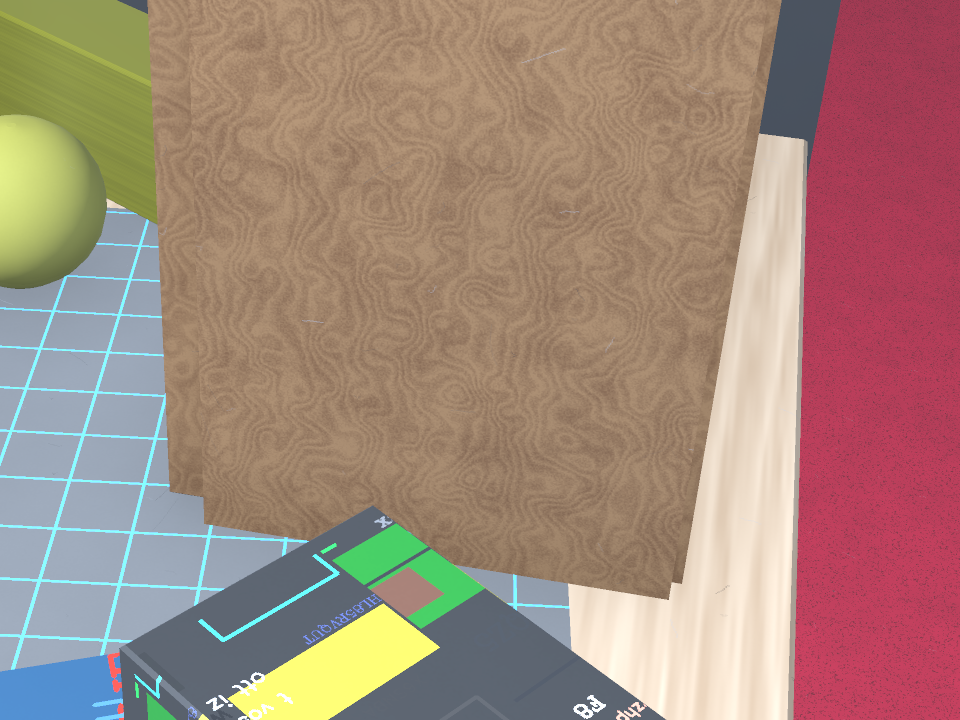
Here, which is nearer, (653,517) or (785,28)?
(653,517)

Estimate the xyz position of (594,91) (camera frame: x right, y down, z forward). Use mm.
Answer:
(30, -71, 479)

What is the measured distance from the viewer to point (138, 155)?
2.372 ft

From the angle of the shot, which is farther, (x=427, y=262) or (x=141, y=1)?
(x=141, y=1)

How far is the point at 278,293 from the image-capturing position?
533 mm

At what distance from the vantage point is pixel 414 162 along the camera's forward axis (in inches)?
19.69

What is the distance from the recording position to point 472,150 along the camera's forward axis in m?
0.495

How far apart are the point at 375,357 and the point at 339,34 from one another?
10.3 cm

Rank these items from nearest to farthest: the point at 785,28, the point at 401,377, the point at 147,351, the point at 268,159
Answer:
the point at 268,159 < the point at 401,377 < the point at 147,351 < the point at 785,28

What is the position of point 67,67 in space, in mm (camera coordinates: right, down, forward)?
(-165, -117, 728)

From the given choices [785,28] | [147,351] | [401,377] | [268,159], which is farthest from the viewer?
[785,28]

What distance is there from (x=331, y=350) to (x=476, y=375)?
0.144 feet

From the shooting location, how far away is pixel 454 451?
555 mm

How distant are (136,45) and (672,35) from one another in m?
0.321

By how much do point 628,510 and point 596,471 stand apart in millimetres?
17

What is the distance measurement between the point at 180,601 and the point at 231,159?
0.463ft

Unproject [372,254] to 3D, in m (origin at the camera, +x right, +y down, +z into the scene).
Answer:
(-0.031, -0.030, 0.520)

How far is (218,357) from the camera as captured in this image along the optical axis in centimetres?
55.0

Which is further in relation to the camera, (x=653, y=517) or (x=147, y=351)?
(x=147, y=351)

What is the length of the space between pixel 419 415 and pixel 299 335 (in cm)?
4.4

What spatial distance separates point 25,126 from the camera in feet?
2.180

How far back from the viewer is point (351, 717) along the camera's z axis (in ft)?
1.003

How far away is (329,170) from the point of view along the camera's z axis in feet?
1.661
